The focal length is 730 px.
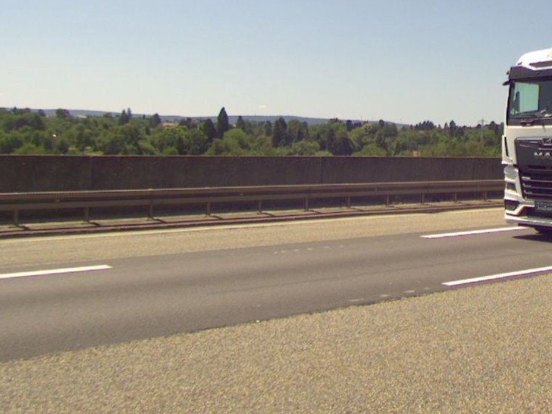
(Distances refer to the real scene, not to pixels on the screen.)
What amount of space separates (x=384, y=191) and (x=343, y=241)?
251 inches

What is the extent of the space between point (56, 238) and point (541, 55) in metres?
9.45

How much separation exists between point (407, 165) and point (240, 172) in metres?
5.50

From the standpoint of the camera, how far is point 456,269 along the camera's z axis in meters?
9.57

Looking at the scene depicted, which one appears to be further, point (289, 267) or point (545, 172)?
point (545, 172)

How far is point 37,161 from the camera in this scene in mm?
15758

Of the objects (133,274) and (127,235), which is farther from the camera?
(127,235)

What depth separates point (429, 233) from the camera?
1382 centimetres

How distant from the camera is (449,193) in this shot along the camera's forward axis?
72.3ft

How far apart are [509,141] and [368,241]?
3.29 metres

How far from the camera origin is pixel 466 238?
13.1 metres

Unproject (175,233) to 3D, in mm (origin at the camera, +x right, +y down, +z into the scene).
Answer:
(-1856, 480, 14481)

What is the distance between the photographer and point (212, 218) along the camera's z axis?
1633cm

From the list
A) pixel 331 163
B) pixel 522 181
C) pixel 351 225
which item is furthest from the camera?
pixel 331 163

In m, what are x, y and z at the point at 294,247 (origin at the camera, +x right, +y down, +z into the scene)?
(0.34, 0.63, 12.24)

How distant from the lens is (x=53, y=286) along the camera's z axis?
887 centimetres

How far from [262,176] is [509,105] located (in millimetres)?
7121

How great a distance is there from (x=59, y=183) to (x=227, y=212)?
369cm

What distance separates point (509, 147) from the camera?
13325 millimetres

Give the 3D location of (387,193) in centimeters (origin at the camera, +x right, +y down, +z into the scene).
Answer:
(303, -34, 1951)

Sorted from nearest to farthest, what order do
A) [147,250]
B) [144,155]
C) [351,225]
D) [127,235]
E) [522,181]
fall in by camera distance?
[147,250] → [522,181] → [127,235] → [351,225] → [144,155]

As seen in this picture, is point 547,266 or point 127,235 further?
point 127,235

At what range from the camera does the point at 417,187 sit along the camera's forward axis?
19783 mm
